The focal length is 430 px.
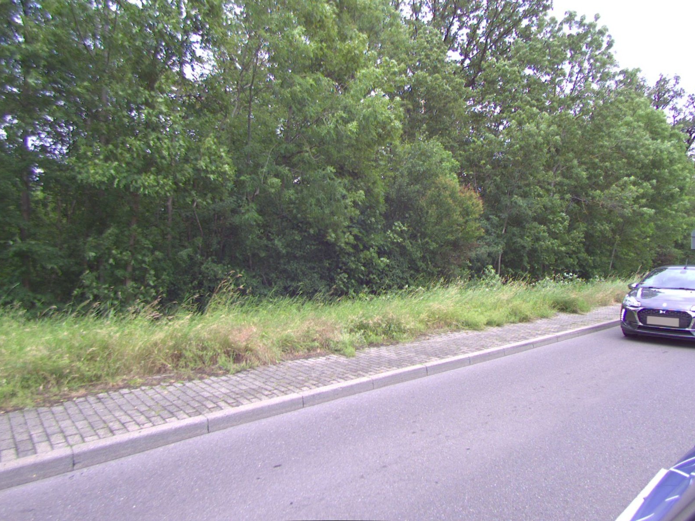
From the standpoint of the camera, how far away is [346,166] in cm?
1210

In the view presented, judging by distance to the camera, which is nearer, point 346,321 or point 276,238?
point 346,321

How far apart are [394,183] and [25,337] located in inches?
496

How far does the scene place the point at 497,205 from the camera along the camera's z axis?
21295 mm

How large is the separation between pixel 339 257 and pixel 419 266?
3405 mm

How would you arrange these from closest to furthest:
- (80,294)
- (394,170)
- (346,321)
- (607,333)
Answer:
(346,321), (607,333), (80,294), (394,170)

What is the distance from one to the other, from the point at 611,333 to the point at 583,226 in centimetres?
1449

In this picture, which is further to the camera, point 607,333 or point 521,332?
point 607,333

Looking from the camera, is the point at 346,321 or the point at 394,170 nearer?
the point at 346,321

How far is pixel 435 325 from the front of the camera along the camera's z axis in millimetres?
8413

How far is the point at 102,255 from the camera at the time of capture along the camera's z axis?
10245 millimetres

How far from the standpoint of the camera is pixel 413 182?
16.5 metres

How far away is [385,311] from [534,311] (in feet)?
17.6

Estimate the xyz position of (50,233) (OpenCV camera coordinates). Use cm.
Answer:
(-834, -73, 1192)

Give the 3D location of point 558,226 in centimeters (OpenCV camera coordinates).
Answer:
(1008, -155, 2080)

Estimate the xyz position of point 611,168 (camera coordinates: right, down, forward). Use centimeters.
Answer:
(1476, -494, 2441)

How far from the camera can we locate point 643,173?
24.3 m

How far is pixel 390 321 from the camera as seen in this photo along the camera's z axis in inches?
295

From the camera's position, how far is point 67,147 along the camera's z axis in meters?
9.80

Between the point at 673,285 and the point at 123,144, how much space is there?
11564mm

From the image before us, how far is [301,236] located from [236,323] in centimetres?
573

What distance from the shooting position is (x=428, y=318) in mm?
8207

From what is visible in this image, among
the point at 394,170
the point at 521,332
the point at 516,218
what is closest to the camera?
the point at 521,332
